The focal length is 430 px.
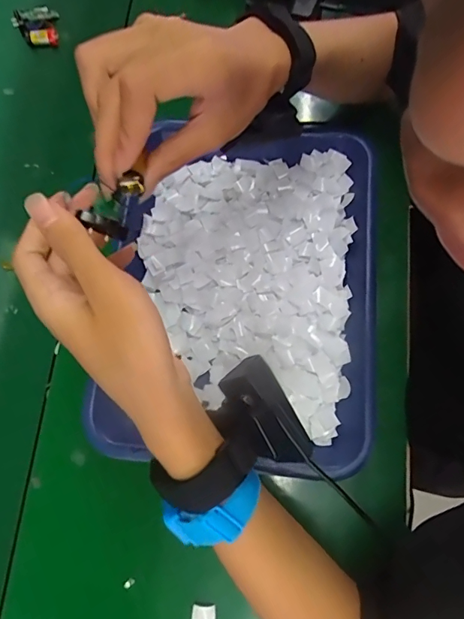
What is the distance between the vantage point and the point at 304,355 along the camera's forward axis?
0.402 meters

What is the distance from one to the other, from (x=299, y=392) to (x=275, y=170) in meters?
0.237

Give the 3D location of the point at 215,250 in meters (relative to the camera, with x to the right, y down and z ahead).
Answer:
(-0.017, -0.059, 0.432)

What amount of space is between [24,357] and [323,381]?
0.296 metres

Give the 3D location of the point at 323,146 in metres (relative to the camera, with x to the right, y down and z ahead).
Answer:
(0.095, -0.169, 0.448)

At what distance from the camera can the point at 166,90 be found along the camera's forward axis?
0.214 metres

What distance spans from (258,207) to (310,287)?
3.98 inches

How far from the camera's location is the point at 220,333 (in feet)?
1.361

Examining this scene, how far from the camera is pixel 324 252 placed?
1.400 ft

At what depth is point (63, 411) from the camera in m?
0.426

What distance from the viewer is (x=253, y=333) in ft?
1.348

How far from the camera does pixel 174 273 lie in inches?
16.98

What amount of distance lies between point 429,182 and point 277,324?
33.2cm

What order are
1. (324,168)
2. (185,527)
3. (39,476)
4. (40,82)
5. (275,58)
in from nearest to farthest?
(185,527) → (275,58) → (39,476) → (324,168) → (40,82)

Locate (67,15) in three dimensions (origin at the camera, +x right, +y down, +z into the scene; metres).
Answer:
(-0.250, -0.448, 0.658)

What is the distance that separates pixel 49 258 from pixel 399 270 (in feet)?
1.050

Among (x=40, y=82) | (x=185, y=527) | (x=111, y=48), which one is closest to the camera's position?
(x=111, y=48)

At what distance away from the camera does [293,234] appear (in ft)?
1.438

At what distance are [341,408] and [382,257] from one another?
148mm

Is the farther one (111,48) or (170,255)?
(170,255)

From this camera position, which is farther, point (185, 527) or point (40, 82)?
point (40, 82)

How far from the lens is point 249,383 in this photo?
27.1 centimetres

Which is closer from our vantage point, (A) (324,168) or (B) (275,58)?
(B) (275,58)
